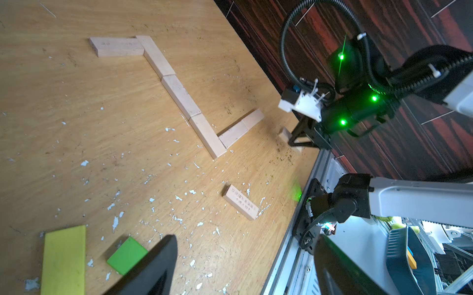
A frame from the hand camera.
fingertips to the yellow block located at 63,279: 7.7 inches.
finger alignment to the green block located at 130,252: Left 5.1 inches, down 4.0 inches.
end effector tip to the pale wooden block located at 204,130 distance: 10.1 inches.
